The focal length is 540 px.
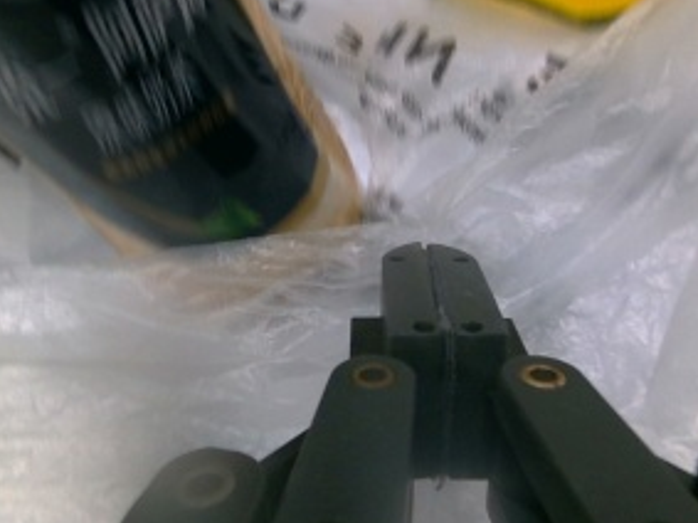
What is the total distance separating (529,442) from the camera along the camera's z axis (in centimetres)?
6.4

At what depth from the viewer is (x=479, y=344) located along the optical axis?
8.0cm

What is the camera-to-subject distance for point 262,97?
10.1 cm

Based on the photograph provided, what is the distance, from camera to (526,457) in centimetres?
6.4

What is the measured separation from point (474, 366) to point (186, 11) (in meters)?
0.07

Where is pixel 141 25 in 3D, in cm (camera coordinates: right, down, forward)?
(-2.9, -3.3, 7.6)

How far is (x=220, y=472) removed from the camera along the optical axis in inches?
2.36

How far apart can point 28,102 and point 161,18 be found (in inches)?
0.88

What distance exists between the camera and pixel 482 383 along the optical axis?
8.1 cm

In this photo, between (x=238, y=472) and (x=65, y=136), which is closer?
(x=238, y=472)

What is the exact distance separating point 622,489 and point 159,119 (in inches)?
3.23

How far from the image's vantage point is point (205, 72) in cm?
8.8

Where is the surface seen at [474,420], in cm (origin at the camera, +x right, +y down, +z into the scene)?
(1.9, 2.4, 8.1)

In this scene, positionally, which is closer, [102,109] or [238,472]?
[238,472]

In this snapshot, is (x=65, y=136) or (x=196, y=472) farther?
(x=65, y=136)

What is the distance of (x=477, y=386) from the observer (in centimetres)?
8.1

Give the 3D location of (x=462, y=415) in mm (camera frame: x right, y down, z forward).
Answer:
(17, 23, 81)

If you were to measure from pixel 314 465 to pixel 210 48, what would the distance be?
0.213 ft

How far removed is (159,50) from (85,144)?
2.0 cm

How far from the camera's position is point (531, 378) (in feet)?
0.24
